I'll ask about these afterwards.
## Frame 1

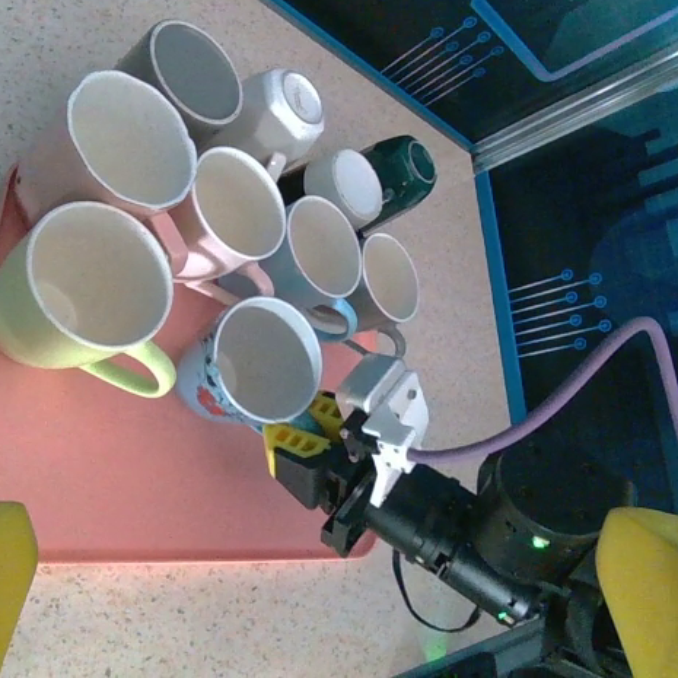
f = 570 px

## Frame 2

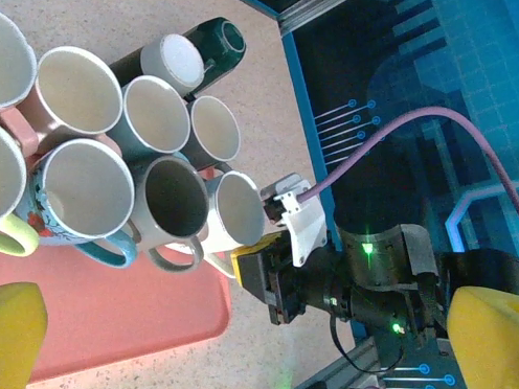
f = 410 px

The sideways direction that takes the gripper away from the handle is right.
